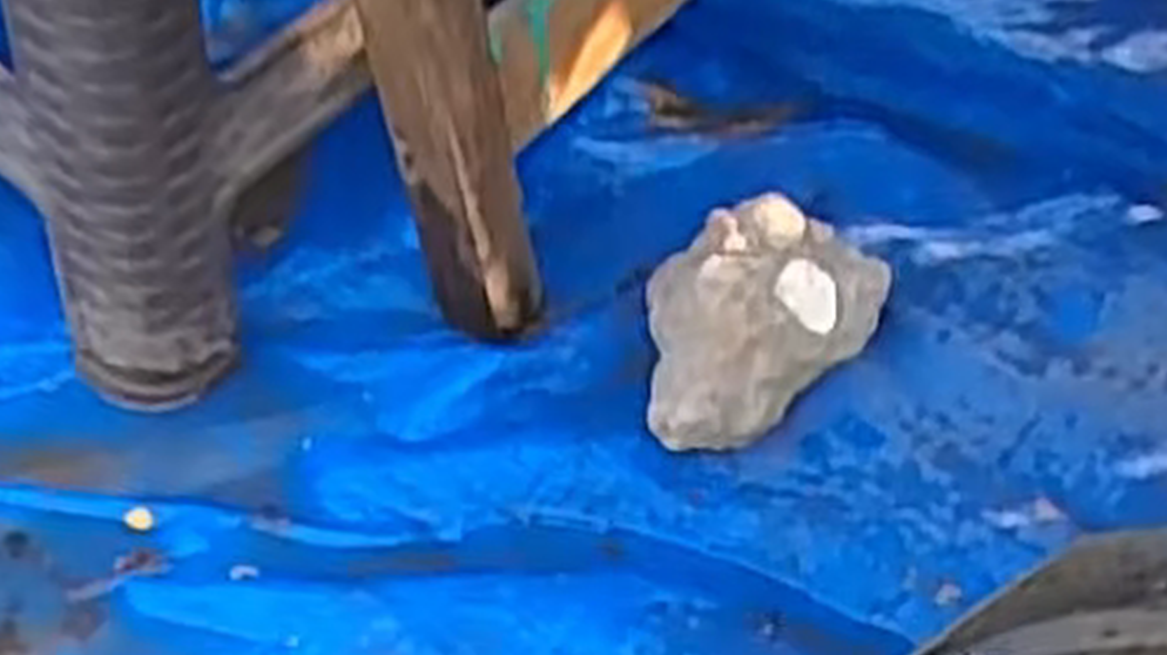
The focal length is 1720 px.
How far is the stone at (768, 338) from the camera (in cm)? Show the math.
Edge pixels: (760, 193), (758, 439)
Physical span ≈ 12.2 cm
Span in pixels = sqrt((760 - 758)^2 + (439 - 193)^2) = 246 px
Depth = focal length * physical span / span in pixels = 1720 * 12.2 / 246 = 85.3 cm
